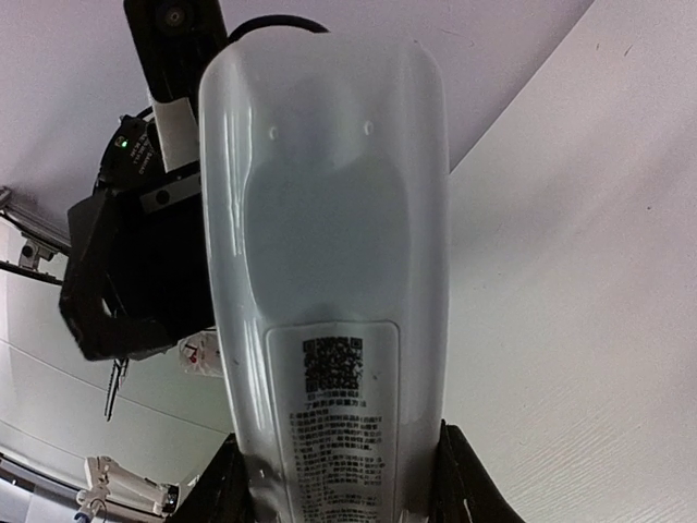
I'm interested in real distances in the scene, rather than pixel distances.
measured distance the spot at column 577, row 220 to the spot at column 510, row 81: 14 inches
closest between the spot at column 355, row 62 and the spot at column 606, row 379: The spot at column 355, row 62
closer to viewer the spot at column 313, row 318 vs the spot at column 40, row 128: The spot at column 313, row 318
estimated 3D distance, the spot at column 27, row 399 to the spot at column 606, row 379: 61 inches
distance from camera to the spot at column 27, row 399: 37 inches
distance between the spot at column 355, row 62 and the spot at column 40, row 128: 29 inches
the spot at column 510, row 81 farther than the spot at column 577, row 220 by: 8 inches
